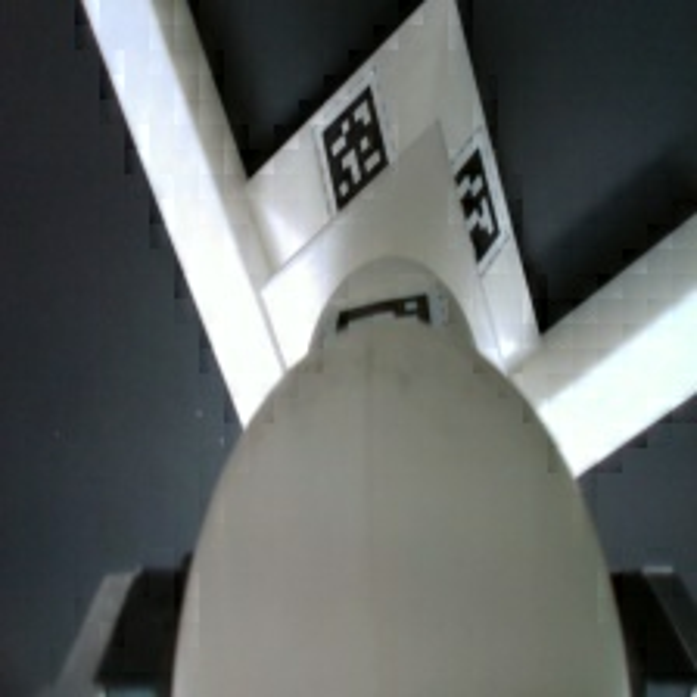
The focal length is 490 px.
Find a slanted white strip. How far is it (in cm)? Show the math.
Pixel: (154, 54)
Endpoints: (163, 212), (245, 182)
Span in pixels = √((245 - 163)² + (212 - 182)²) = 87 px
Physical span ≈ 3.1 cm
Depth = focal length × physical span / span in pixels = 490 × 3.1 / 87 = 17.5 cm
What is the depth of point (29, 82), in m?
0.196
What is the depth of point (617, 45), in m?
0.175
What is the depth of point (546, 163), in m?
0.185
